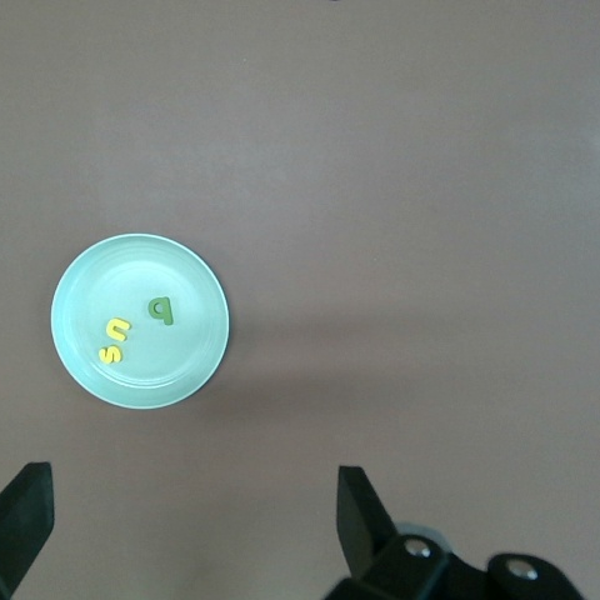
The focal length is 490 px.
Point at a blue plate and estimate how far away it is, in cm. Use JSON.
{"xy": [138, 309], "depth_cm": 55.4}
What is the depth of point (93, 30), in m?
0.52
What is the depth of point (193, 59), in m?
0.52
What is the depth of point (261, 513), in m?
0.59
